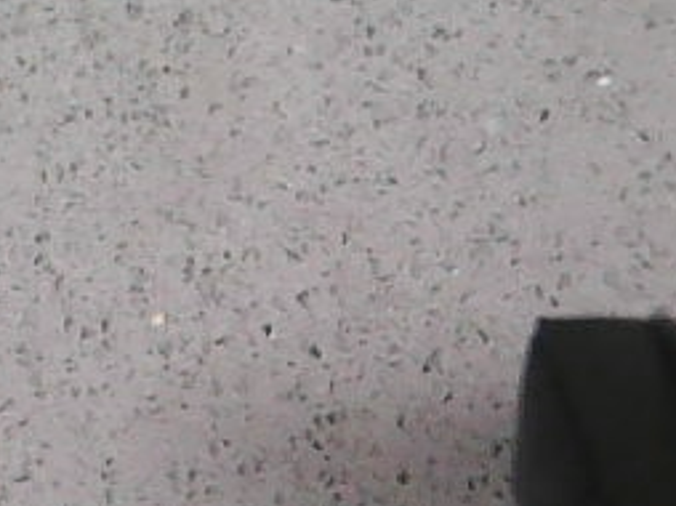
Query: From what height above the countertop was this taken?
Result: 0.261 m.
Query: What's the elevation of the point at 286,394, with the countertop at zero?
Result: 0.000 m.
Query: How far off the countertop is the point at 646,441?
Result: 0.164 m.
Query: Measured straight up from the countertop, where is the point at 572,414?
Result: 0.162 m.
